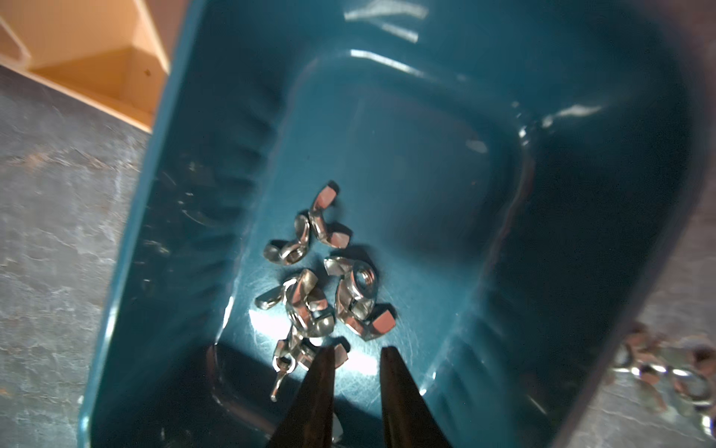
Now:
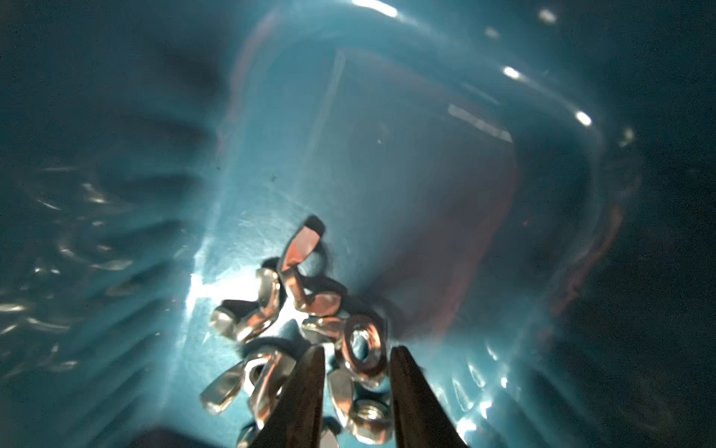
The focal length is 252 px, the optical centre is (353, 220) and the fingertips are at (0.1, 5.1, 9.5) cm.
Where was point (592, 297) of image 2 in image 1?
[506, 259]
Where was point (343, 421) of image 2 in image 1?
[351, 333]
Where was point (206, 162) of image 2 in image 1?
[269, 145]
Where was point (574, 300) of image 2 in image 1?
[497, 263]
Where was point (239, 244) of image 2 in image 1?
[284, 200]
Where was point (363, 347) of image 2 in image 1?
[363, 281]
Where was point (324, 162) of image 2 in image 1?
[340, 147]
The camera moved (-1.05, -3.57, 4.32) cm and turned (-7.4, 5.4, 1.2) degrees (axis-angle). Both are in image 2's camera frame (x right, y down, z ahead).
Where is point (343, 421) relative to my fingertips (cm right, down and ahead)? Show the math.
In image 1: (351, 333)
Lens distortion: small
With the camera's turn undone = (351, 333) rotated by (7.4, -5.4, -1.2) degrees = (330, 297)
Parallax in y = 297 − 421 = -124 px
Pixels from centre = 297 − 220 = 77 px
Depth = (focal length × move down − pixels from centre × move ahead) ÷ parallax = (252 × (-3.57) − 77 × 4.32) ÷ (-124) = (-899.64 − 332.64) ÷ (-124) = -1232.28 ÷ (-124) = 9.9 cm
Right of the camera ≈ -0.4 cm
Down from the camera ≈ 7.4 cm
Offset = (right, down, depth) − fingertips = (-0.4, 7.4, 9.9) − (0.1, 5.1, 9.5) = (-0.5, 2.3, 0.4) cm
If I closed now, would that point be between the fingertips? no
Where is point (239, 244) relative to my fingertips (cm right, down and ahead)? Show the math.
In image 1: (284, 200)
Lens distortion: small
With the camera's turn undone = (284, 200) rotated by (7.4, -5.4, -1.2) degrees = (255, 167)
Parallax in y = 167 − 244 = -77 px
Pixels from centre = 167 − 220 = -53 px
Depth = (focal length × move down − pixels from centre × move ahead) ÷ parallax = (252 × (-3.57) − (-53) × 4.32) ÷ (-77) = (-899.64 − (-228.96)) ÷ (-77) = -670.68 ÷ (-77) = 8.7 cm
Right of the camera = (x − centre x) × depth ÷ focal length = (239 − 353) × 8.7 ÷ 252 = -3.9 cm
Down from the camera = (y − centre y) × depth ÷ focal length = (244 − 220) × 8.7 ÷ 252 = 0.8 cm
Offset = (right, down, depth) − fingertips = (-3.9, 0.8, 8.7) − (0.1, 5.1, 9.5) = (-4.0, -4.3, -0.8) cm
If I closed now, would that point be between the fingertips? no
